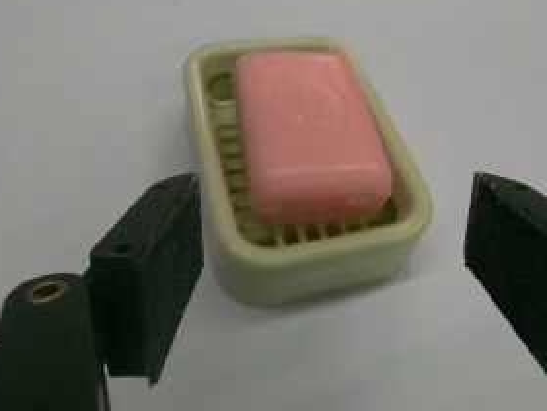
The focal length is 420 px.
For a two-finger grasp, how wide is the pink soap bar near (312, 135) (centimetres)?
5.2 centimetres

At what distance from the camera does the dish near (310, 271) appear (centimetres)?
15.0 centimetres

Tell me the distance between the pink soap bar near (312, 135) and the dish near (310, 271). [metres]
0.050 metres

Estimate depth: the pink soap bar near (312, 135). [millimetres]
160 millimetres

